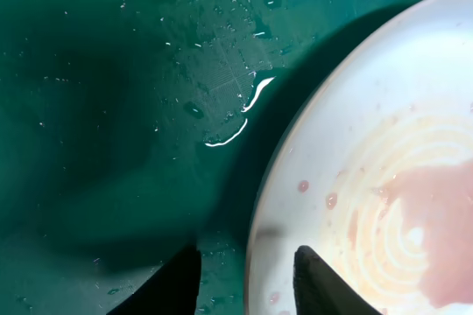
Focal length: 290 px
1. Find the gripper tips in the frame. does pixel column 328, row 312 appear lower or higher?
lower
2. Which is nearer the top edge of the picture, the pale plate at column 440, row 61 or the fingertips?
the pale plate at column 440, row 61
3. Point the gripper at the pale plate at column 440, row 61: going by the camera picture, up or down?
up
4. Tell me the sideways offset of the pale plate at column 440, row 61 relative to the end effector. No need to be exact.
77 mm right
